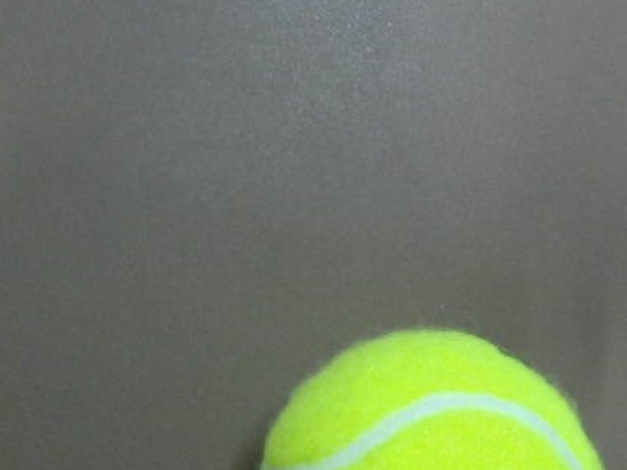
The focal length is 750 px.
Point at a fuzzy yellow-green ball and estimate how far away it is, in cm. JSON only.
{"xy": [432, 436], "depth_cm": 13.6}
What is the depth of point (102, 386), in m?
0.168
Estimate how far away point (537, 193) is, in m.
0.204
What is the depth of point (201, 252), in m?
0.179
